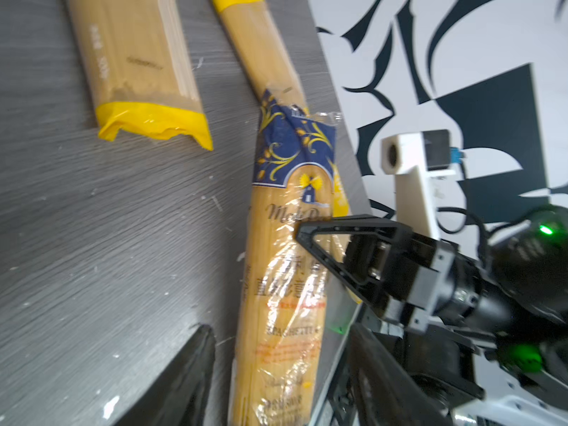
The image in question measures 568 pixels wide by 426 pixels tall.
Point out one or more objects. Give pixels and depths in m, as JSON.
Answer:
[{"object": "packet", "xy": [284, 295], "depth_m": 0.198}]

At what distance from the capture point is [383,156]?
0.217 meters

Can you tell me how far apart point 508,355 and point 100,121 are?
1.197 ft

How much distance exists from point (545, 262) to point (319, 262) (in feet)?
0.500

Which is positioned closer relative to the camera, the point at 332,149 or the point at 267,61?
the point at 332,149

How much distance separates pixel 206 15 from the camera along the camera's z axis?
0.825ft

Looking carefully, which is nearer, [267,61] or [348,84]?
[267,61]

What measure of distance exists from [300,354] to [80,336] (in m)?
0.157

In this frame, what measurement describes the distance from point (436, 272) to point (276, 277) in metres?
0.116

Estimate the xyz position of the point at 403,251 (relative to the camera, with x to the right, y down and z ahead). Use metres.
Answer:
(0.093, 0.028, 0.189)

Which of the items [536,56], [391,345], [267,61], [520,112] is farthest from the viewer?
[520,112]

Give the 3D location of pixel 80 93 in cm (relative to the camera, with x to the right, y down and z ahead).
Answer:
(-14.1, -7.7, 15.9)

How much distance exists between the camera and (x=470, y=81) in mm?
431

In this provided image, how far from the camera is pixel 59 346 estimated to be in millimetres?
139

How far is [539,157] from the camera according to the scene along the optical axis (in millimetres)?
426

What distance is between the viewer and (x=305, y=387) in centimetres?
21.1

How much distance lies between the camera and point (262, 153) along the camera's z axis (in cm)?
19.9

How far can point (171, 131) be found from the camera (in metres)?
0.186
